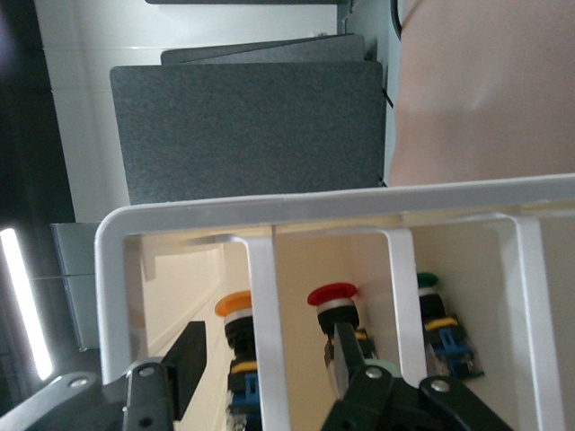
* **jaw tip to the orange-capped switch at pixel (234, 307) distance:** 7 cm
